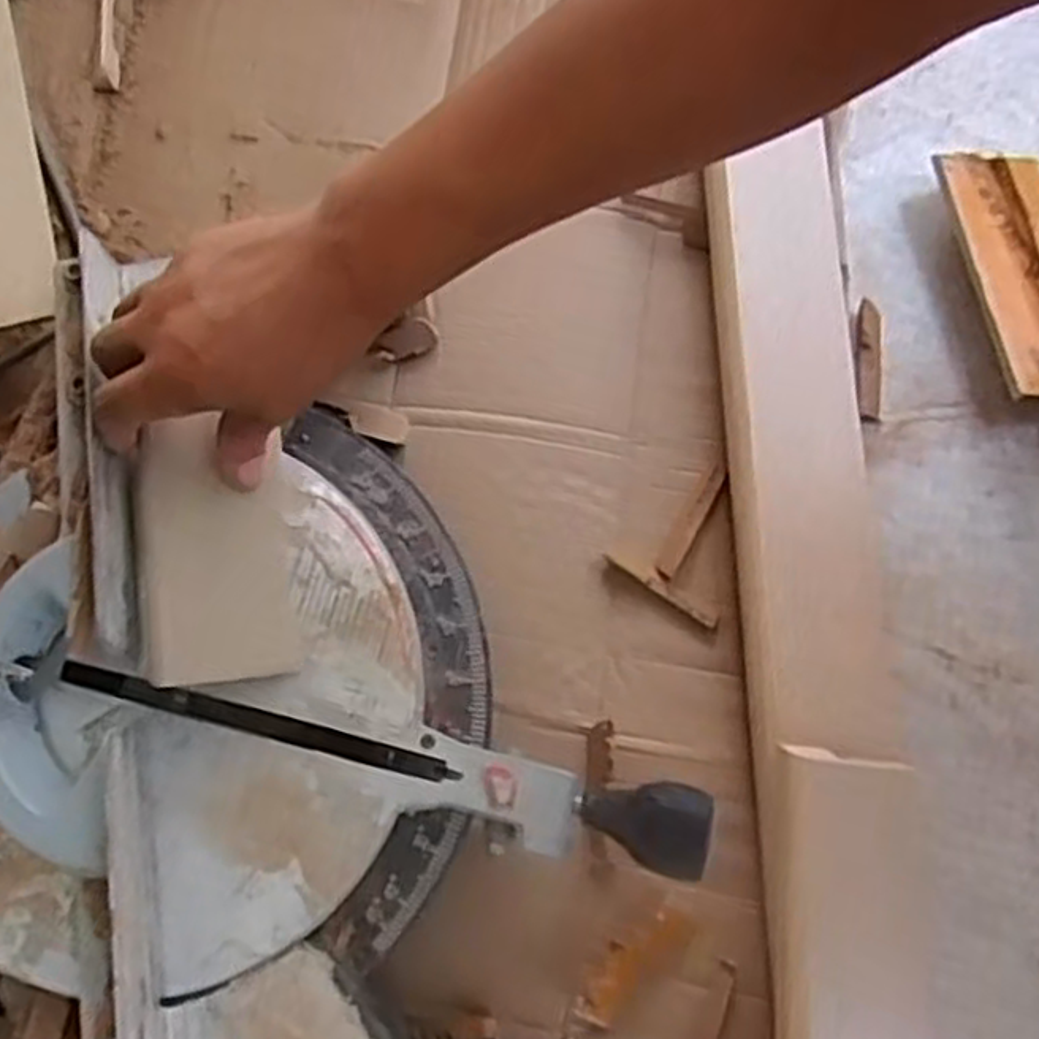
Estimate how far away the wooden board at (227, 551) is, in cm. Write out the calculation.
Opposite edges: (201, 414), (227, 684)
Physical size ≈ 12.6 cm
Size in pixels = sqrt((227 - 201)^2 + (684 - 414)^2) = 271 px
Focal length ≈ 1040 px
Depth = focal length * physical size / size in pixels = 1040 * 12.6 / 271 = 48.4 cm
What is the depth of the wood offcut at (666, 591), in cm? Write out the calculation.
Opposite edges: (605, 556), (718, 626)
Physical size ≈ 7.0 cm
Size in pixels = sqrt((718 - 605)^2 + (626 - 556)^2) = 133 px
Depth = focal length * physical size / size in pixels = 1040 * 7.0 / 133 = 54.7 cm
